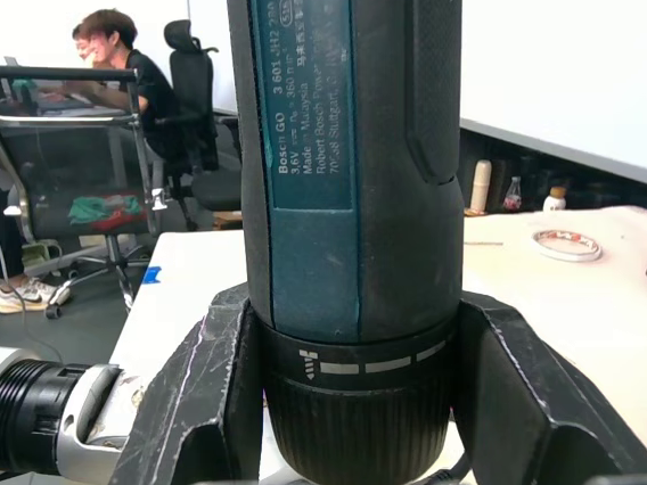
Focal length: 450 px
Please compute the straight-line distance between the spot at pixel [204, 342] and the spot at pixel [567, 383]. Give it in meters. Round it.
~0.05 meters.
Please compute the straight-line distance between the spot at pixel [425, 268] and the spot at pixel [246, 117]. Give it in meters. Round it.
~0.04 meters.
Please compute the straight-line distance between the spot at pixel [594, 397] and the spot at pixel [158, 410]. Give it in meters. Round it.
~0.06 meters.
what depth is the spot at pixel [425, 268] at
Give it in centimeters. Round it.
~7 centimeters.
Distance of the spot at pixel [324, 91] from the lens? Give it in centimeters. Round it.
~6 centimeters.
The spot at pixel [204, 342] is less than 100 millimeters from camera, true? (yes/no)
Yes.
